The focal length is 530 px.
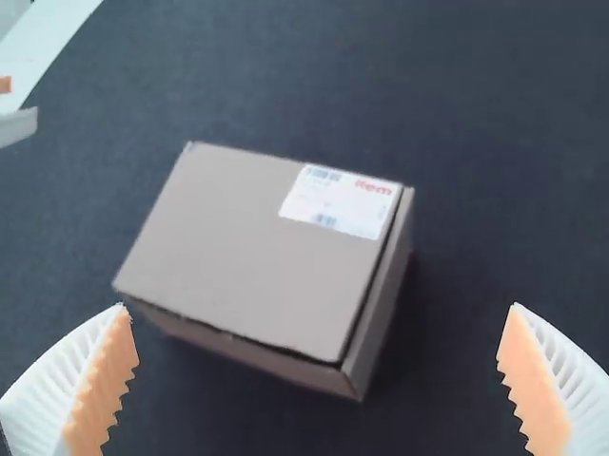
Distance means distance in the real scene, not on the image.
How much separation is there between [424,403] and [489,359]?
0.192 ft

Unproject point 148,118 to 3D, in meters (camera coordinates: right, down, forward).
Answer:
(-0.181, -0.135, 0.545)

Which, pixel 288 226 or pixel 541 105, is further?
pixel 541 105

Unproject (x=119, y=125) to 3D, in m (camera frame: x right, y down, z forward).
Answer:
(-0.219, -0.130, 0.550)

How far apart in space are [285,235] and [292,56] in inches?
11.19

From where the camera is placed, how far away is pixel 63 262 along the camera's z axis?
479 mm

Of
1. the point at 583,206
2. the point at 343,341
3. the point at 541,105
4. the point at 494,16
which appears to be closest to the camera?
the point at 343,341

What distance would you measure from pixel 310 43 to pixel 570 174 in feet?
1.025

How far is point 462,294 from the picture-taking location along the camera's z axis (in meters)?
0.390

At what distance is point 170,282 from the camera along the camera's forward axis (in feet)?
1.111

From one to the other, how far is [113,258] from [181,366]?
13.3cm

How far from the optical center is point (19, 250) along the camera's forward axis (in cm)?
50.1

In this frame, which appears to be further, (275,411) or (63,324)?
(63,324)

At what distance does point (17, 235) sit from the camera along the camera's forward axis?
0.511 metres

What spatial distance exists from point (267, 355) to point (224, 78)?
0.336m

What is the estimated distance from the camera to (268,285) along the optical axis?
32.3 cm

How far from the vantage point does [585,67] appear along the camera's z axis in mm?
469

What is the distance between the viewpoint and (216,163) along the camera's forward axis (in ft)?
1.242

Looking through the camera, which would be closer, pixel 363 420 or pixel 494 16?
pixel 363 420

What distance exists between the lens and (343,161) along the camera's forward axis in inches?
18.33

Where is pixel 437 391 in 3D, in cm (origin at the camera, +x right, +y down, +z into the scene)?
(9.1, 11.1, 35.9)

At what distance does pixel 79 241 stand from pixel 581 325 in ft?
1.546

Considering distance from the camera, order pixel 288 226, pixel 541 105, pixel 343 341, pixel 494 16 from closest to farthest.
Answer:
pixel 343 341 → pixel 288 226 → pixel 541 105 → pixel 494 16
